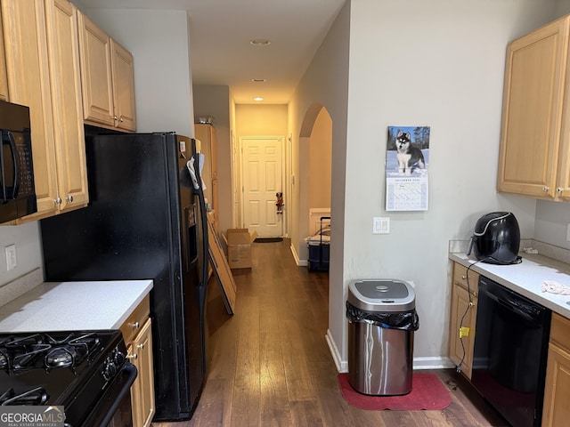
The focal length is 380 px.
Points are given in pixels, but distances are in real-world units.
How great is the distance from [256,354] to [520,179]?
234 centimetres

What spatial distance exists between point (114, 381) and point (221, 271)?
8.46 ft

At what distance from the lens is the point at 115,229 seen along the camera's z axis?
2150 mm

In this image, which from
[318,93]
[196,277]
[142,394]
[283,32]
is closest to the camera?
[142,394]

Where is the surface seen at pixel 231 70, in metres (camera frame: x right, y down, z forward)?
(-0.64, -1.70, 4.55)

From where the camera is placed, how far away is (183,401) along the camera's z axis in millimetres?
2312

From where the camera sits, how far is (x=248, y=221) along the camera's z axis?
7957 mm

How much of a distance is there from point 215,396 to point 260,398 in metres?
0.31

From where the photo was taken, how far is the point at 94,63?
208 centimetres

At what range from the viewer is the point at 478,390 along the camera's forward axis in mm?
2449

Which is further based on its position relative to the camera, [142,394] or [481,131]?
[481,131]

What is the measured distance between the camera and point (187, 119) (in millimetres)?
2865

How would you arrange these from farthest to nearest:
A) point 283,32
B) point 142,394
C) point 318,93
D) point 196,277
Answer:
1. point 318,93
2. point 283,32
3. point 196,277
4. point 142,394

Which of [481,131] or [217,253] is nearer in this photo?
[481,131]

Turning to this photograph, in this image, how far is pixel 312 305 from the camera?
421 cm

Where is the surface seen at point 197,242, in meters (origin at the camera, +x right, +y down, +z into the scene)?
(-0.57, 0.19, 2.49)

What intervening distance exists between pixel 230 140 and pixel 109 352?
15.2 ft

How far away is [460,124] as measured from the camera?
2676mm

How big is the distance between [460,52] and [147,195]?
226 centimetres

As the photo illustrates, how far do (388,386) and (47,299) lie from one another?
6.89 ft

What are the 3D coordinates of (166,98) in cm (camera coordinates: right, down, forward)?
(-88, -85, 282)

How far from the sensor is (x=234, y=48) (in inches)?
145

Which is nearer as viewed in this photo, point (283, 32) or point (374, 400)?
point (374, 400)
